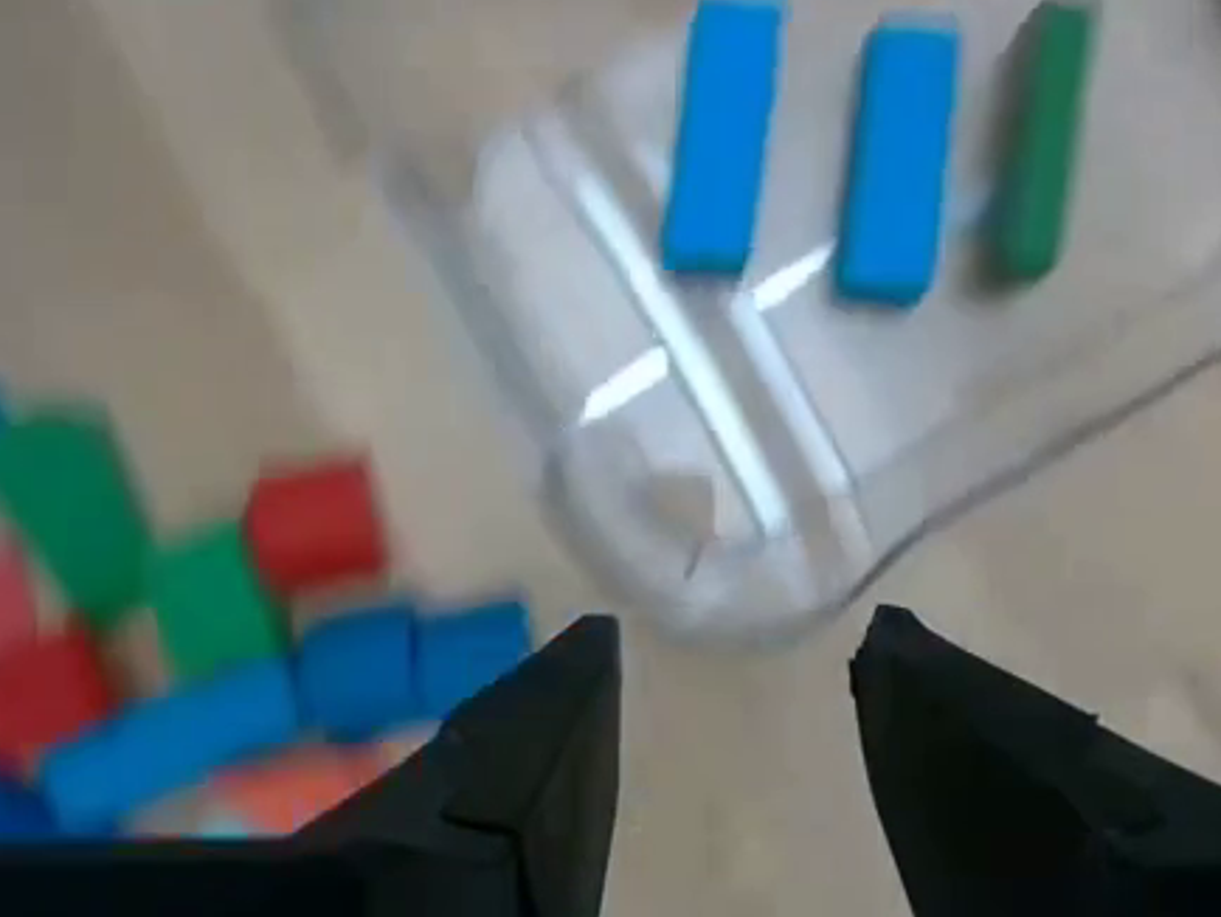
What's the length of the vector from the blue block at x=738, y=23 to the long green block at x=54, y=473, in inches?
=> About 8.8 in.
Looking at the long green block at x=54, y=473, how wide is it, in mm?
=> I'd say 34 mm.
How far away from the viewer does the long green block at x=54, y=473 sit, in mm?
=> The depth is 251 mm.
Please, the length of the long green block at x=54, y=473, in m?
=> I'd put the long green block at x=54, y=473 at 0.056 m.
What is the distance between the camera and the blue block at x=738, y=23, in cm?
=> Approximately 24.5 cm.
